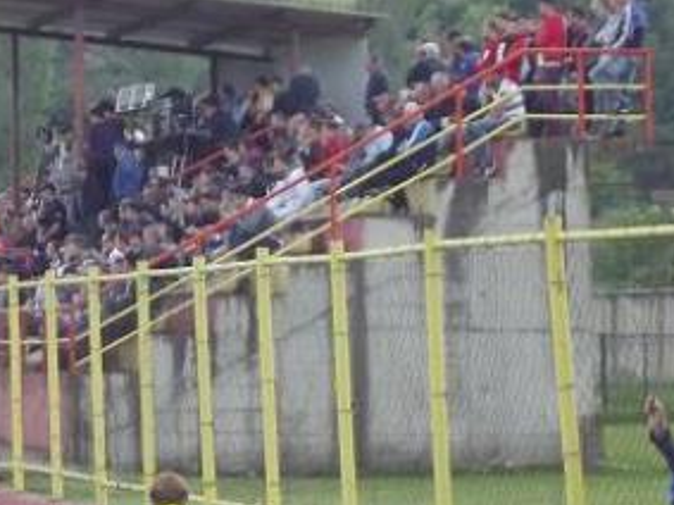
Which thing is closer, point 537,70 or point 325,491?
point 325,491

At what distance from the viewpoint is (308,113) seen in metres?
34.5

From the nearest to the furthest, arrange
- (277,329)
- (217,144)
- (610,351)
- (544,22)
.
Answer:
(610,351)
(277,329)
(544,22)
(217,144)

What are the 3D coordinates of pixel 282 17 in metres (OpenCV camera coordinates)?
(-0.78, -3.32, 38.77)

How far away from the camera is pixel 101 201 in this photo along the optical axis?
37.0m

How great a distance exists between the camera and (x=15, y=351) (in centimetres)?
2174

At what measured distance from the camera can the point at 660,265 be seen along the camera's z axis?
14.1 m

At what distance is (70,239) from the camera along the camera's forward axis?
1406 inches

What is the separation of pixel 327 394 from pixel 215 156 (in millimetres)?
13137

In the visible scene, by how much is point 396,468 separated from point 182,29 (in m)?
23.3

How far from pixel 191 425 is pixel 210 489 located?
35.2 ft

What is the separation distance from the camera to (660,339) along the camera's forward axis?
14249 mm

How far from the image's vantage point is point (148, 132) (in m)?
39.9

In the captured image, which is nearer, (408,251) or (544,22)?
(408,251)

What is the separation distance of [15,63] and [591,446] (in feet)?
92.6

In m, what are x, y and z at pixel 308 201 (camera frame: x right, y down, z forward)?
(-0.31, -0.56, 29.86)

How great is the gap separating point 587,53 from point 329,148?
3.10 metres

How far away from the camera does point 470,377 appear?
18.5 m

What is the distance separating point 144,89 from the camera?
4052cm

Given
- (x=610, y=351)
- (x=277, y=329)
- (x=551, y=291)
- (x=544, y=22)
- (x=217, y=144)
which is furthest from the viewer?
(x=217, y=144)

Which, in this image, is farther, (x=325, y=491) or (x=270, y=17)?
(x=270, y=17)

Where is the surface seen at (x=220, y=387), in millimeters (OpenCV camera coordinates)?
(-1140, 1316, 26752)

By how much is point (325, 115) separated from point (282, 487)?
1649cm
